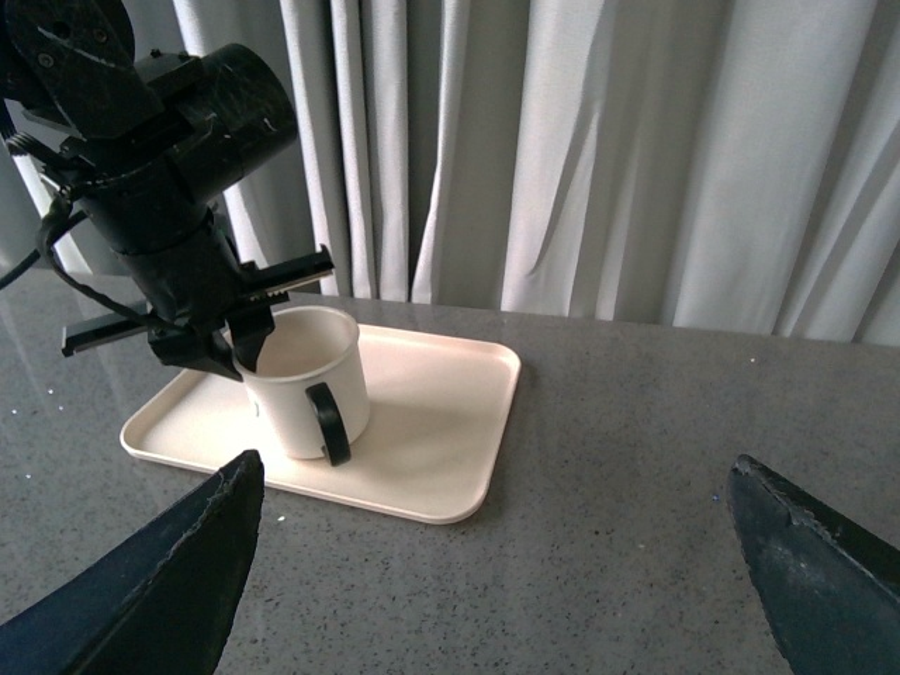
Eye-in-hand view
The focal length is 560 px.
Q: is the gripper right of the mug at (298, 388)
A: yep
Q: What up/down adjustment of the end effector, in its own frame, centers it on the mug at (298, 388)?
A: 0.145m down
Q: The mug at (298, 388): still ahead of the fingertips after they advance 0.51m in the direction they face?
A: nope
